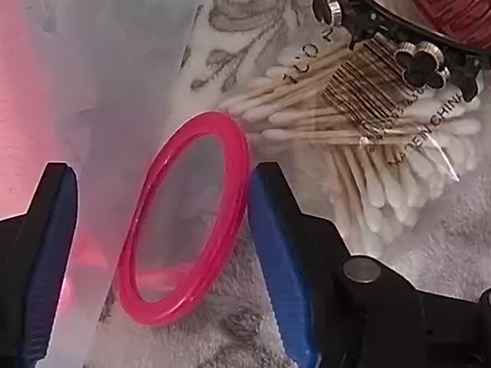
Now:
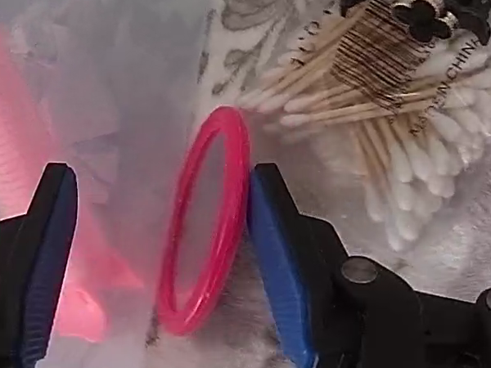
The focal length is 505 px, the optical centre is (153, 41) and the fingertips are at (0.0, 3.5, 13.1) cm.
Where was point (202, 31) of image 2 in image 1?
[188, 25]
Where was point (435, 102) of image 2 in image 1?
[414, 141]
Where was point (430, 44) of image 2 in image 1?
[420, 90]
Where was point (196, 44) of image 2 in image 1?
[181, 37]
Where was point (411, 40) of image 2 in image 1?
[402, 82]
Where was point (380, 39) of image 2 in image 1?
[372, 74]
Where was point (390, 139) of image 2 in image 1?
[367, 166]
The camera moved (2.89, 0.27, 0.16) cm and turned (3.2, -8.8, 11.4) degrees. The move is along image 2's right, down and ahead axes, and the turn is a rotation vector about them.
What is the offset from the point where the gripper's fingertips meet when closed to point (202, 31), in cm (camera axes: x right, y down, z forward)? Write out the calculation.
Same point in image 1: (188, 25)
Lens distortion: small
Without the rotation = (188, 25) rotated by (-3.2, 8.8, -11.4) degrees = (266, 38)
Disparity in x = 266 - 202 = 64 px
Pixels from centre = 266 - 153 = 113 px
Depth = (focal length * move right - pixels from centre * move ahead) / disparity = (505 * 2.89 - 113 * 0.16) / 64 = (1459.45 - 18.08) / 64 = 1441.37 / 64 = 22.5 cm
Right of the camera = (x - centre x) * depth / focal length = (202 - 153) * 22.5 / 505 = 2.2 cm
Down from the camera = (y - centre y) * depth / focal length = (31 - 41) * 22.5 / 505 = -0.4 cm
Offset = (right, down, depth) - fingertips = (2.2, -0.4, 22.5) - (0.0, 3.5, 13.1) = (2.2, -3.9, 9.4) cm
Between the fingers? no
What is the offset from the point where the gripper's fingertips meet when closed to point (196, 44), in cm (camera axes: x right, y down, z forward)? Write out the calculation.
Same point in image 1: (181, 37)
Lens distortion: small
Without the rotation = (181, 37) rotated by (-3.2, 8.8, -11.4) degrees = (261, 52)
Disparity in x = 261 - 196 = 65 px
Pixels from centre = 261 - 153 = 108 px
Depth = (focal length * move right - pixels from centre * move ahead) / disparity = (505 * 2.89 - 108 * 0.16) / 65 = (1459.45 - 17.28) / 65 = 1442.17 / 65 = 22.2 cm
Right of the camera = (x - centre x) * depth / focal length = (196 - 153) * 22.2 / 505 = 1.9 cm
Down from the camera = (y - centre y) * depth / focal length = (44 - 41) * 22.2 / 505 = 0.1 cm
Offset = (right, down, depth) - fingertips = (1.9, 0.1, 22.2) - (0.0, 3.5, 13.1) = (1.9, -3.4, 9.1) cm
Between the fingers? no
